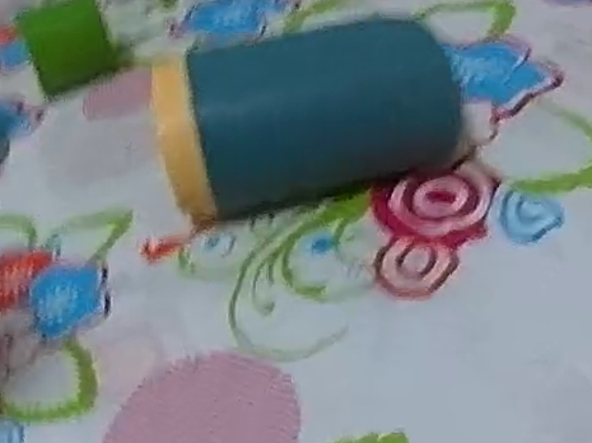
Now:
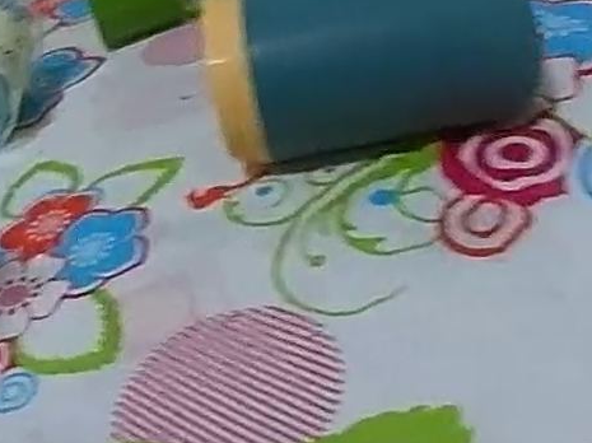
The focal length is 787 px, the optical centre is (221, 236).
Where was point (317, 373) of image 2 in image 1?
[277, 410]
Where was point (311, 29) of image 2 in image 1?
[252, 96]
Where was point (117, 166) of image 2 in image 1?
[72, 221]
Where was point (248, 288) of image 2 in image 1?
[208, 335]
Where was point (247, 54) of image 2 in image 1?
[195, 120]
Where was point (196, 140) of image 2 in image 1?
[144, 194]
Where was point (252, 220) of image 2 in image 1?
[205, 271]
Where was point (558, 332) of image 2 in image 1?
[487, 363]
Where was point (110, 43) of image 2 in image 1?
[49, 94]
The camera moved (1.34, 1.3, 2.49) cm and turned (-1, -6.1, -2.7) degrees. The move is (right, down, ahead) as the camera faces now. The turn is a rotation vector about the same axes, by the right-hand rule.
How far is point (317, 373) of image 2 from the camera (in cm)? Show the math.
Same point in image 1: (277, 410)
Lens distortion: small
With the camera's turn undone = (277, 410) rotated by (1, 6.1, 2.7) degrees = (354, 402)
Parallax in x = 354 − 317 = 37 px
Pixels from centre = 354 − 221 = 133 px
Depth = (focal length × move right − pixels from centre × move ahead) / parallax = (787 × 1.34 − 133 × 2.49) / 37 = (1054.58 − 331.17) / 37 = 723.41 / 37 = 19.6 cm
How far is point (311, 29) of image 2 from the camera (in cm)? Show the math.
Same point in image 1: (252, 96)
Lens distortion: too large to triangulate
Depth ≈ 24.3 cm
